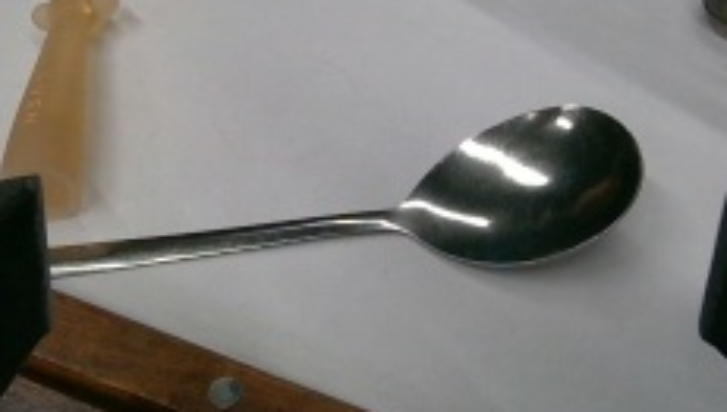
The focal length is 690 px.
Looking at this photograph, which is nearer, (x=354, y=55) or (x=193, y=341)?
(x=193, y=341)

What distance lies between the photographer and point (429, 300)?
0.149m

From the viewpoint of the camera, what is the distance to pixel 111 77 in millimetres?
192

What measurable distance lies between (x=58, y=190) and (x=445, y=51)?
4.30 inches

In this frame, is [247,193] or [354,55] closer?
[247,193]

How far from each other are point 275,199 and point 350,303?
33mm

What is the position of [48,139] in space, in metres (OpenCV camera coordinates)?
(-0.076, -0.016, 0.159)

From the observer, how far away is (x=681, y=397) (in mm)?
136

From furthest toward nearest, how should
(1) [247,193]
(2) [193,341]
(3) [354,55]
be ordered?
(3) [354,55] → (1) [247,193] → (2) [193,341]

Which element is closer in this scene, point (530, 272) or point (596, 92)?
point (530, 272)

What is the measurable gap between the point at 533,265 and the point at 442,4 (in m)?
0.090

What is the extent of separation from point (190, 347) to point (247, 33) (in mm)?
104

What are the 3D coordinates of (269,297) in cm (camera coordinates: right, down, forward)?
(-2.1, 2.0, 15.0)

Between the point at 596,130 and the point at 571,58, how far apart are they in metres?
0.051

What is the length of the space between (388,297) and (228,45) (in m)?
0.094

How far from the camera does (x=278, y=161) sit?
0.563ft

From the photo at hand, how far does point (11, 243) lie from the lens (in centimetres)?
7.4

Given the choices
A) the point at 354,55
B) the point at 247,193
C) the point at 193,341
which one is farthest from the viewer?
the point at 354,55

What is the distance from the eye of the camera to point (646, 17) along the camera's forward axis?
19.7 cm

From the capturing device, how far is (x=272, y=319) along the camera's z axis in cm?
14.7

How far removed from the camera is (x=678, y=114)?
0.176m

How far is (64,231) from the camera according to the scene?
162mm

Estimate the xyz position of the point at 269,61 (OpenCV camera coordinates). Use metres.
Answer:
(-0.027, -0.042, 0.193)
